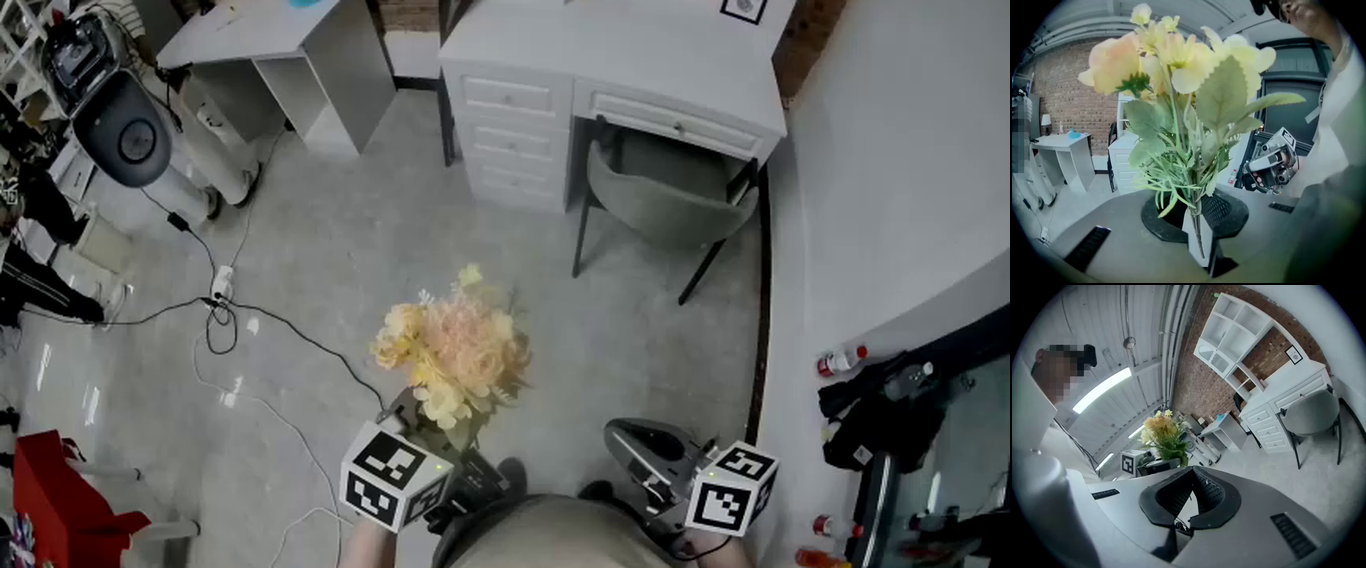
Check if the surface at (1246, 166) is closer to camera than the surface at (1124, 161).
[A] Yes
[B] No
A
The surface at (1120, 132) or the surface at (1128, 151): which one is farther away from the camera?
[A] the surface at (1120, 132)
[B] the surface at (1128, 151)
A
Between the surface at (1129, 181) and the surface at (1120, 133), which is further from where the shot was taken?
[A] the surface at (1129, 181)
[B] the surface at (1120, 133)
B
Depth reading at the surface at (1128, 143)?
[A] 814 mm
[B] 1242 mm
A
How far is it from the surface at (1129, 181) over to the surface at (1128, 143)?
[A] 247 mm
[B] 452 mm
B
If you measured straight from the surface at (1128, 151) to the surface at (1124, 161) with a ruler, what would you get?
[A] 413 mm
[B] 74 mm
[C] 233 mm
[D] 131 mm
D
